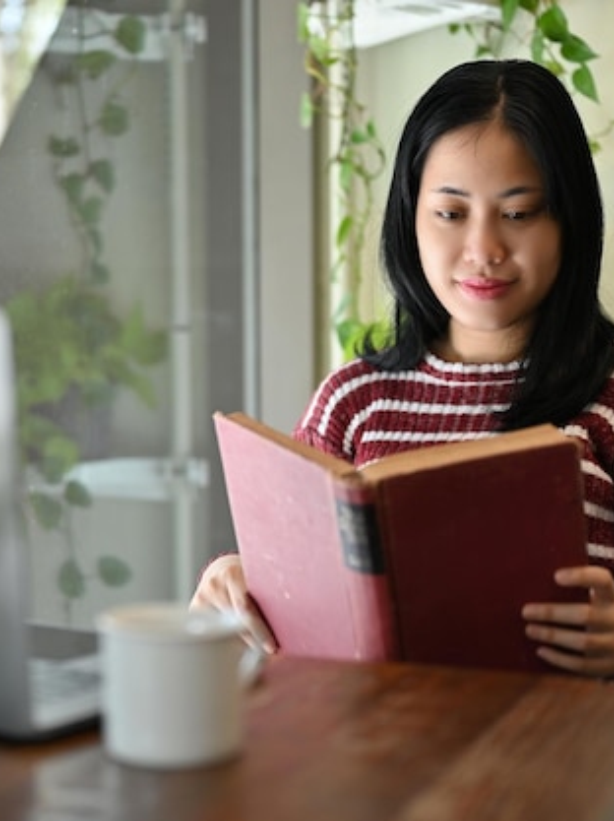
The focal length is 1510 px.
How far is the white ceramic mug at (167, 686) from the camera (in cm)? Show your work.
Edges: (173, 603), (173, 769)
Actual span ≈ 9.1 cm
Span in the image = 769 − 603 = 166 px
Depth = focal length × actual span / span in the image = 1510 × 9.1 / 166 = 82.8 cm
